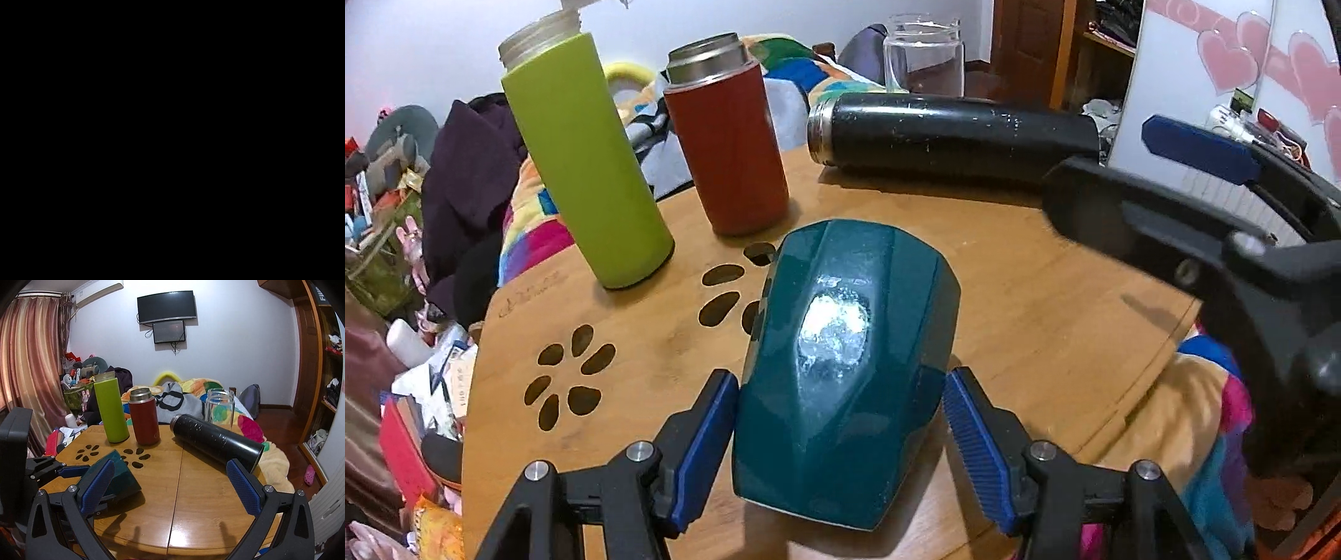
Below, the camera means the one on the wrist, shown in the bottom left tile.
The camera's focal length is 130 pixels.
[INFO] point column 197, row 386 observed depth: 95.3 centimetres
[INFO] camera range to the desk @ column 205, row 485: 20.0 centimetres
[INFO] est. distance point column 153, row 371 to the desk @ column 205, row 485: 179.4 centimetres
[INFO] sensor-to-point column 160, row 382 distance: 181.8 centimetres
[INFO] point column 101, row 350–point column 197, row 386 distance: 167.1 centimetres
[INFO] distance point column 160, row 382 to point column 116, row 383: 159.7 centimetres
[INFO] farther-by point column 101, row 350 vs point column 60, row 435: 94.9 centimetres
